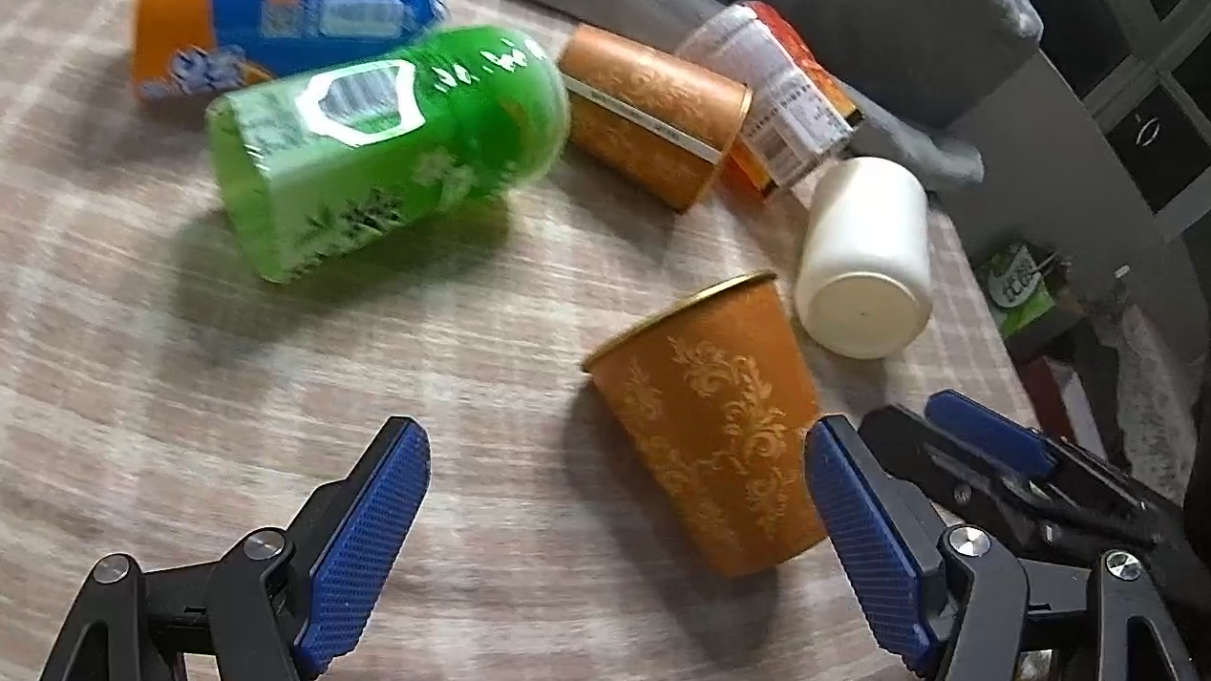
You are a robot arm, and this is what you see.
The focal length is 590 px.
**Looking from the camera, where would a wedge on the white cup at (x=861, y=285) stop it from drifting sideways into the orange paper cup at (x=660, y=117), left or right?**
left

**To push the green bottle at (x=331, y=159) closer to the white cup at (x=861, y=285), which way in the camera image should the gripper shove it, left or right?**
right

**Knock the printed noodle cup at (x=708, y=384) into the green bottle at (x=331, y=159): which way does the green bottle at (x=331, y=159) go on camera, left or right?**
left

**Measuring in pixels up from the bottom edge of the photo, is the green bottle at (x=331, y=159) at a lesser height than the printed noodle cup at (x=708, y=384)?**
no

